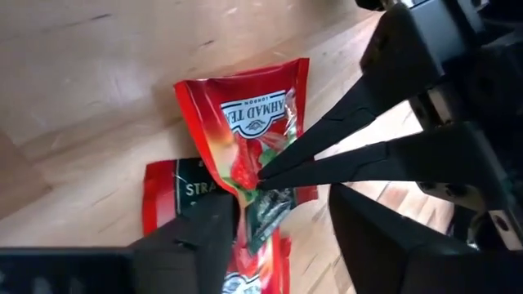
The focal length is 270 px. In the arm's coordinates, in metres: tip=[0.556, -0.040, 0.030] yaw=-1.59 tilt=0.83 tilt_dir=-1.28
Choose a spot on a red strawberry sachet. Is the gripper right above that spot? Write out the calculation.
Red strawberry sachet: at (242, 107)
Spot straight below the gripper: (265, 189)
Offset right in the image ≈ -0.014 m
Offset up in the image ≈ 0.036 m
Image right, in the arm's axes = (cos(yaw), sin(yaw)) = (cos(-1.59), sin(-1.59)) = (-0.019, -1.000)
Image up, in the arm's axes = (-sin(yaw), cos(yaw)) = (1.000, -0.019)
Move = offset right × image right + offset up × image up = -0.014 × (-0.019, -1.000) + 0.036 × (1.000, -0.019) = (0.036, 0.013) m
Goal = tip + move = (0.556, -0.040) + (0.036, 0.013) = (0.592, -0.027) m
Distance to move = √(0.036² + 0.013²) = 0.038 m
Lined up (within 0.02 m)? 0.038 ≥ 0.02, so no
